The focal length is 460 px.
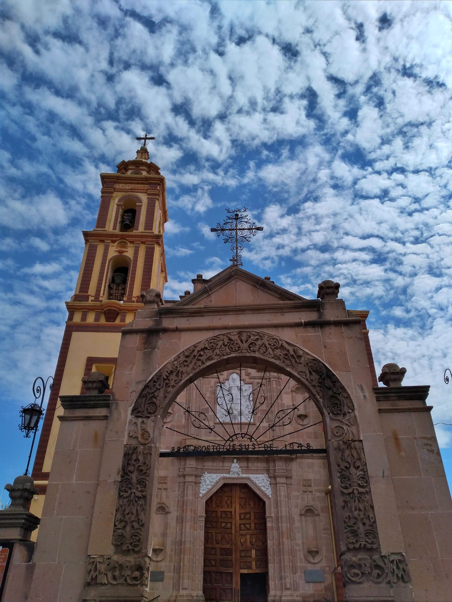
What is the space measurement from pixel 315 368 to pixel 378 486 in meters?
2.20

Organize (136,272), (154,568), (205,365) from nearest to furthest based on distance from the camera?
(205,365)
(154,568)
(136,272)

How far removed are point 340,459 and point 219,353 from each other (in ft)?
9.38

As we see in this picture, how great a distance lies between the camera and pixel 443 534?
6855 mm

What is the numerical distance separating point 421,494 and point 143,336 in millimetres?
5576

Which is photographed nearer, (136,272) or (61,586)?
(61,586)

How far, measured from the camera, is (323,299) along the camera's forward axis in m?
9.33

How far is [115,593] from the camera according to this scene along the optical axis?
6727 mm

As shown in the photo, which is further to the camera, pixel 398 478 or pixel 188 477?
pixel 188 477

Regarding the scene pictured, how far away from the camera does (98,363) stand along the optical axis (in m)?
17.1

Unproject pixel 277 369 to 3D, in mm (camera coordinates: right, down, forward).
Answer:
(961, 1283, 8641)

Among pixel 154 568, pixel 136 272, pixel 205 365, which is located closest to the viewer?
pixel 205 365

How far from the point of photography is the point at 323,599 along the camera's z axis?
42.9ft

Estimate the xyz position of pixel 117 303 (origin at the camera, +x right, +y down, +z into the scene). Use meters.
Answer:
(-4.32, 0.11, 18.39)

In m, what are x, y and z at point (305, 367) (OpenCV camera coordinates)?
(1.46, 1.22, 8.48)

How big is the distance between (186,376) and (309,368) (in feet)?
7.50

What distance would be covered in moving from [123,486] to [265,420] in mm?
9558

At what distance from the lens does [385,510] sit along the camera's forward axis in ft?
23.1

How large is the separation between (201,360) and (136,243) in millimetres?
13495

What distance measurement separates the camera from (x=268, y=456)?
1593cm

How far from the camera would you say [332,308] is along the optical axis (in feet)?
29.8

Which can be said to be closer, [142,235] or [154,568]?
[154,568]

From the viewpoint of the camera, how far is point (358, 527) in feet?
22.8
